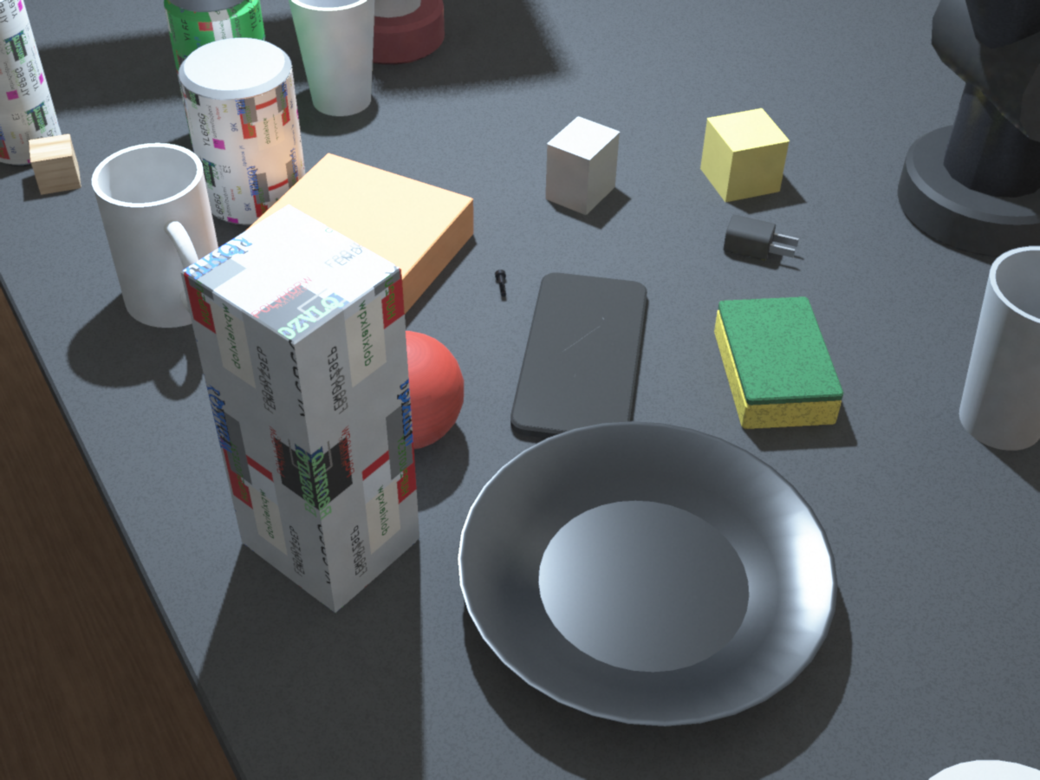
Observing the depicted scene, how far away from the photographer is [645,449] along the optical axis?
72.7cm

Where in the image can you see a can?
[243,126]

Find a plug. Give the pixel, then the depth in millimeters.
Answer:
(756, 238), 865 millimeters

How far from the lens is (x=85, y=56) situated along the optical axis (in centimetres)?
105.5

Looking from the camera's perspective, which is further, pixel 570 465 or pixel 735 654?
pixel 570 465

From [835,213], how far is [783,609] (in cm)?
36.7

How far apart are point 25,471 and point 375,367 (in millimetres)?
1183

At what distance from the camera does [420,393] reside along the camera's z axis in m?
0.70

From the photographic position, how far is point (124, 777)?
1.32 m

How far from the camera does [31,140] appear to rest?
0.92m

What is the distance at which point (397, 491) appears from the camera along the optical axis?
656 mm

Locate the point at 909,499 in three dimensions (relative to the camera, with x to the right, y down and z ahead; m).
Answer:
(0.223, 0.063, 0.726)

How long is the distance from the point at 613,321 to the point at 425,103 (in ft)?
0.98

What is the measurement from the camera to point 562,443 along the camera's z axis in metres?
0.72

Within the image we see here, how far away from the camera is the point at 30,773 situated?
4.343 ft

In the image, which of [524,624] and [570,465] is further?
[570,465]

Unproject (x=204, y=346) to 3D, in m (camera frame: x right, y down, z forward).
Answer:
(-0.146, -0.020, 0.587)

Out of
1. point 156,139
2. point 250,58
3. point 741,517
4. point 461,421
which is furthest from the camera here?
point 156,139

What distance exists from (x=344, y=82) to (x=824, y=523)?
0.51 m
